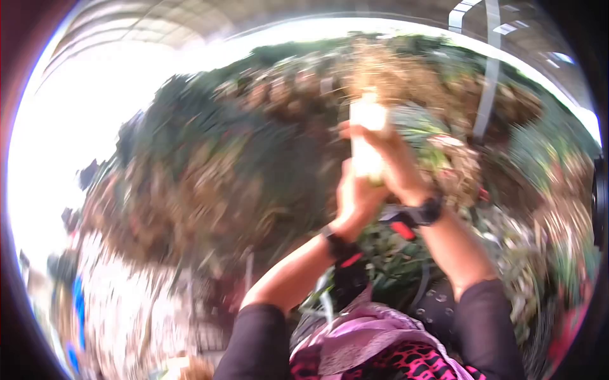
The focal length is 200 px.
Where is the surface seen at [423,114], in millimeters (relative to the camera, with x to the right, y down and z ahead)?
(710, -556, 999)

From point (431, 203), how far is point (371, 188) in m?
0.110

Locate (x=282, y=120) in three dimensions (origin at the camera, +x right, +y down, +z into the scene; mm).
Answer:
(-235, -672, 1499)

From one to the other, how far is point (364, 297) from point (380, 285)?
261mm

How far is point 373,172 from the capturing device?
0.317 metres

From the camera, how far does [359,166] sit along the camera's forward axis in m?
0.322

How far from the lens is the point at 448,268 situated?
0.817ft

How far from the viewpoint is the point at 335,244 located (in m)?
0.323

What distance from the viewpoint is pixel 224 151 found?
1000 mm

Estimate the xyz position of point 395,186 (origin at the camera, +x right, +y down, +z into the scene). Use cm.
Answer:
(11.6, -2.2, 25.1)

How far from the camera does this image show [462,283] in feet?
0.755

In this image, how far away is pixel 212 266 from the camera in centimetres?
97.2

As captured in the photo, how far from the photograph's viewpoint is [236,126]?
3.824 ft

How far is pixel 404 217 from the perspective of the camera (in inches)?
10.26
